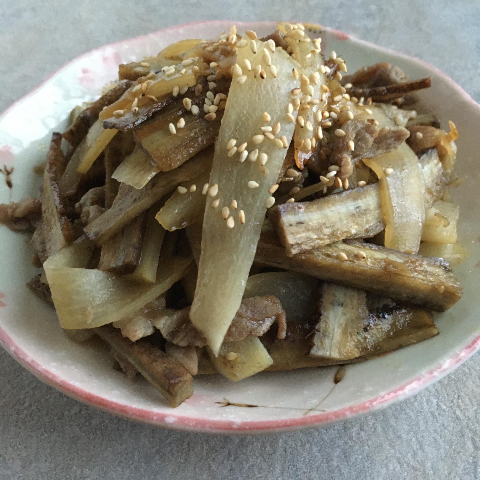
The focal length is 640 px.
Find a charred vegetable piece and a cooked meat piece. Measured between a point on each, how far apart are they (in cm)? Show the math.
Charred vegetable piece: pixel (240, 190), depth ≈ 14.6 cm
Cooked meat piece: pixel (239, 327), depth ≈ 14.8 cm
Offset in the image plane ≈ 3.1 cm
Depth offset = 14.8 − 14.6 = 0.2 cm
Total distance = √(offset in the image plane² + depth offset²) = √(3.1² + 0.2²) = 3.1 cm
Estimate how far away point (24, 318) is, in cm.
16.1
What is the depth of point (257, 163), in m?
0.146
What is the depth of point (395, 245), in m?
0.161
